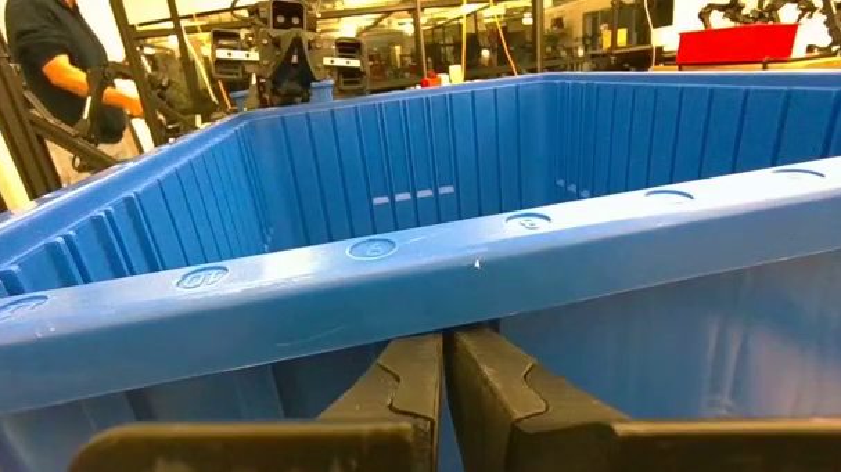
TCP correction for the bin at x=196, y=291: Left: 5.4 cm, up: 1.4 cm
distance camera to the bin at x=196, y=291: 9.3 cm
